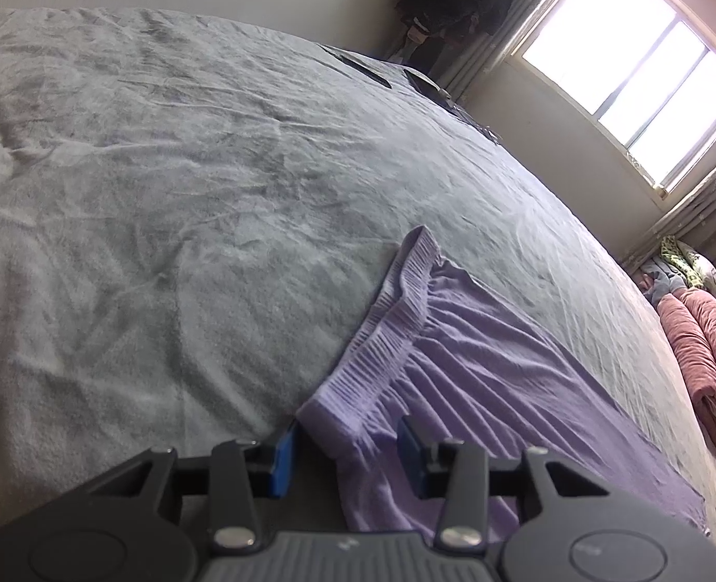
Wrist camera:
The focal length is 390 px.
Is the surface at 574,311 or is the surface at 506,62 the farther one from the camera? the surface at 506,62
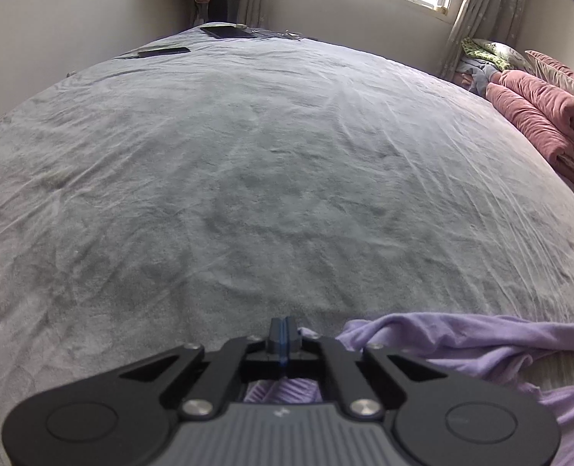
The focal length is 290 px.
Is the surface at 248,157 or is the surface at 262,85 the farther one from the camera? the surface at 262,85
